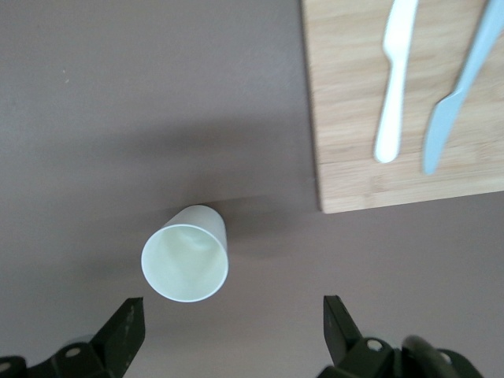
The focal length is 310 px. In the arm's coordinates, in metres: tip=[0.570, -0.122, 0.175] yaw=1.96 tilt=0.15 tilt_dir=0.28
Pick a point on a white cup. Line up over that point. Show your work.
White cup: at (184, 256)
Where the gripper would land: (244, 202)
Error right in the image ≈ -0.064 m
Error up in the image ≈ -0.050 m
Image right, in the arm's axes = (cos(yaw), sin(yaw)) = (cos(1.96), sin(1.96)) = (-0.379, 0.925)
Image up, in the arm's axes = (-sin(yaw), cos(yaw)) = (-0.925, -0.379)
Move = error right × image right + error up × image up = -0.064 × (-0.379, 0.925) + (-0.050) × (-0.925, -0.379) = (0.071, -0.040) m
New position = tip + move = (0.570, -0.122) + (0.071, -0.040) = (0.641, -0.162) m
Length of the move = √(0.071² + (-0.040)²) = 0.081 m
Already lined up (within 0.02 m)? 0.081 ≥ 0.02, so no
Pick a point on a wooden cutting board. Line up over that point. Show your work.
Wooden cutting board: at (343, 29)
Where the gripper would land: (244, 202)
Error right in the image ≈ 0.095 m
Error up in the image ≈ 0.169 m
Image right, in the arm's axes = (cos(yaw), sin(yaw)) = (cos(1.96), sin(1.96)) = (-0.379, 0.925)
Image up, in the arm's axes = (-sin(yaw), cos(yaw)) = (-0.925, -0.379)
Move = error right × image right + error up × image up = 0.095 × (-0.379, 0.925) + 0.169 × (-0.925, -0.379) = (-0.192, 0.024) m
New position = tip + move = (0.570, -0.122) + (-0.192, 0.024) = (0.378, -0.098) m
Length of the move = √((-0.192)² + 0.024²) = 0.193 m
Already lined up (within 0.02 m)? 0.193 ≥ 0.02, so no
